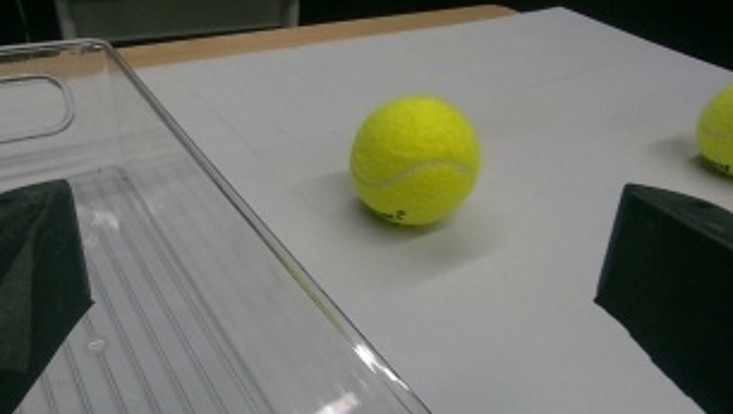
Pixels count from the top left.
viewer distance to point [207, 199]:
17.9 cm.
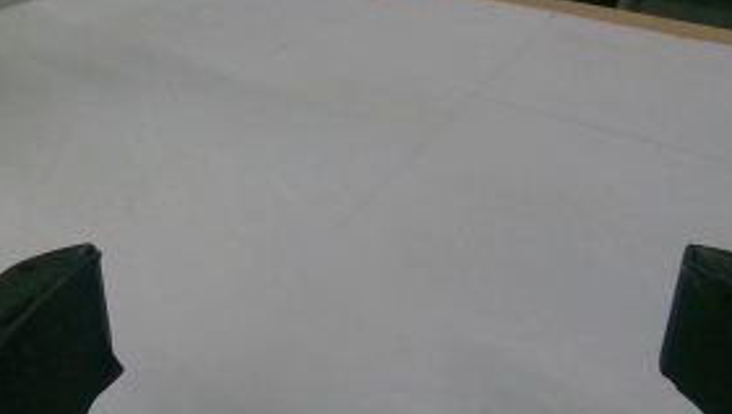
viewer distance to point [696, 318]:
8.3 cm.
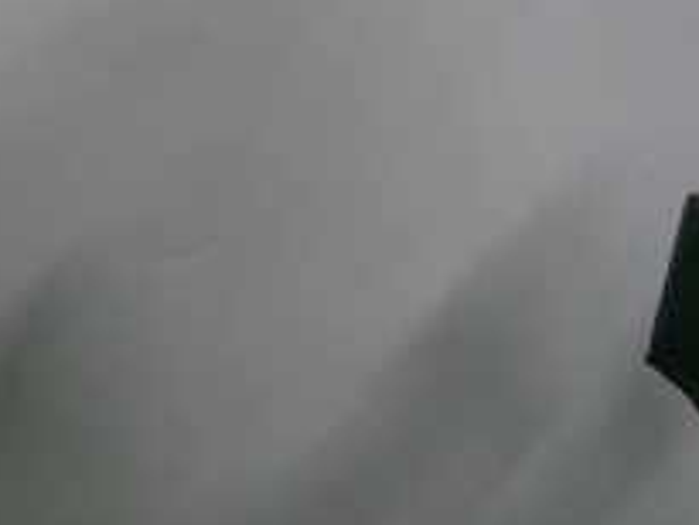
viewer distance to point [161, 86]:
11.2 cm.
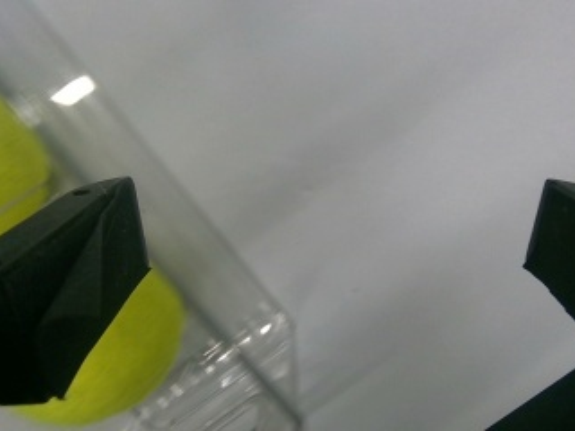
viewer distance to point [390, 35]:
17.3 cm.
